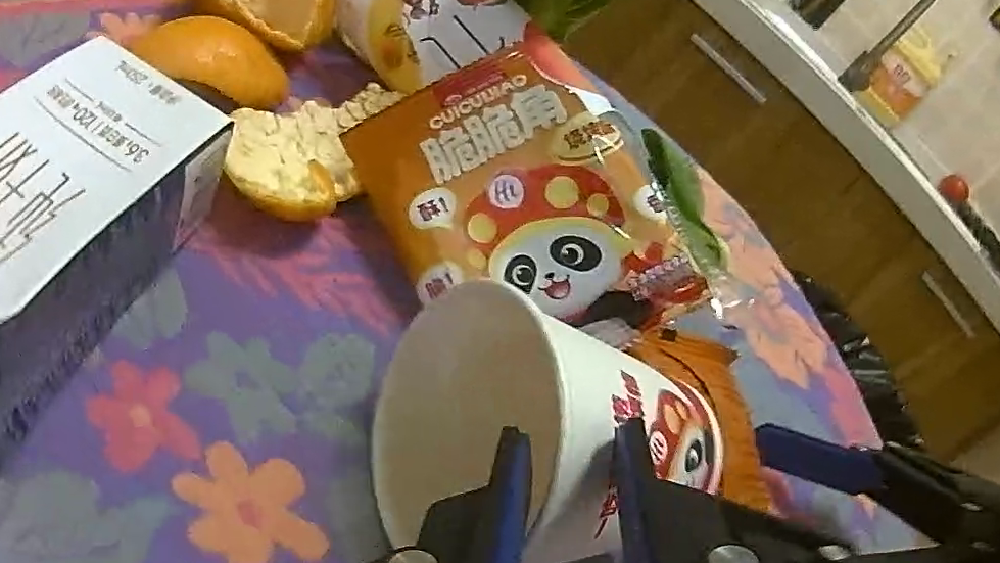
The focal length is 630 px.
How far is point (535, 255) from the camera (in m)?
0.192
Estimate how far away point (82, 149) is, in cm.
10.7
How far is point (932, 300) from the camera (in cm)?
88.4
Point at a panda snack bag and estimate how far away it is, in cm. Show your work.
Pixel: (505, 168)
Opposite edges: (412, 278), (636, 154)
Apparent size = √((636 - 412)² + (278 - 154)²) = 256 px
True size ≈ 8.1 cm
Depth = focal length × true size / apparent size = 630 × 8.1 / 256 = 19.9 cm
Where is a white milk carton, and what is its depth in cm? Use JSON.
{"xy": [125, 173], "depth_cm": 11.2}
